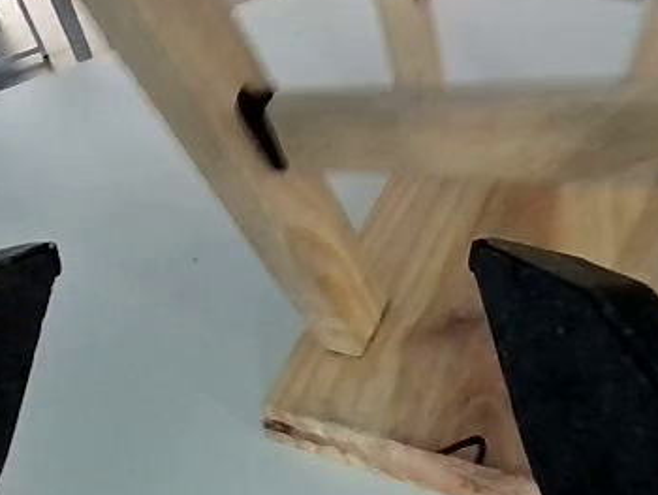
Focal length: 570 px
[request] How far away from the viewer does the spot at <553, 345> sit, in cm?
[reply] 8.1 cm
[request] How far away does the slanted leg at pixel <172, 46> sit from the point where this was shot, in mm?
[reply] 138 mm
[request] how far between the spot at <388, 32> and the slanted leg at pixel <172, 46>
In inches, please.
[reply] 7.3 in
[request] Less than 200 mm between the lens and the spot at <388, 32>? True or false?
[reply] false
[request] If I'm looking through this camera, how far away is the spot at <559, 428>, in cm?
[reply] 7.9 cm
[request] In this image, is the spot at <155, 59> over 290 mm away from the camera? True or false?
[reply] false
